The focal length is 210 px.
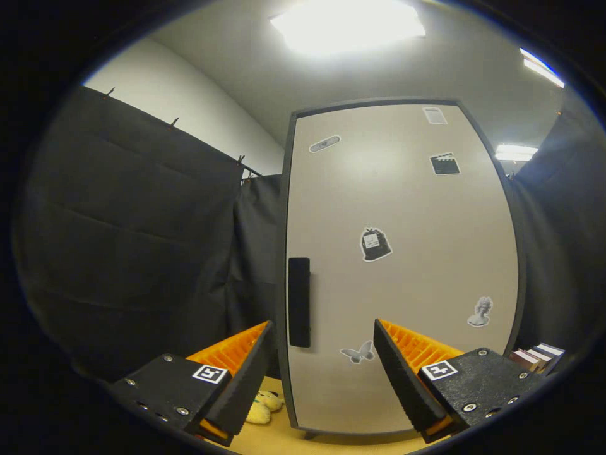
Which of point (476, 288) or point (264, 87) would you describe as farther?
point (264, 87)

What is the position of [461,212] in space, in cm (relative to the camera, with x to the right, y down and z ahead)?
(22.9, -2.8, 22.9)

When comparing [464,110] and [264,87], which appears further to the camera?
[264,87]

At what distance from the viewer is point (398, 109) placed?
12.46 inches

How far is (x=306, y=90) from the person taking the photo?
2.15 metres

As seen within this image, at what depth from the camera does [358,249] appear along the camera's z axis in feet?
0.91

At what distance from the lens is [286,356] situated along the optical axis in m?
0.26

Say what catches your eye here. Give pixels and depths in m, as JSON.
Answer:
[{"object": "lone cabinet", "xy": [403, 265], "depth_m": 0.246}]

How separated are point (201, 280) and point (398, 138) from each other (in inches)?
53.54

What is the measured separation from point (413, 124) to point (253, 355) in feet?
1.43

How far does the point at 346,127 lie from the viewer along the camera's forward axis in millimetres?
348

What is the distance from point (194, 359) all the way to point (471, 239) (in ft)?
1.10

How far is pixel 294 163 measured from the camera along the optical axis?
0.37 meters

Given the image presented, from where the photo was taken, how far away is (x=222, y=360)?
0.268ft

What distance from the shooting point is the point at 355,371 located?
0.726ft

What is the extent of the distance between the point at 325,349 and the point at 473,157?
432 millimetres

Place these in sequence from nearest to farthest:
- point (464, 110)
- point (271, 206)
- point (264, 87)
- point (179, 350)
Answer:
point (464, 110) < point (179, 350) < point (271, 206) < point (264, 87)

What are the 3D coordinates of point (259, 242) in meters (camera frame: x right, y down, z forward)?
(-0.305, 0.120, 1.374)
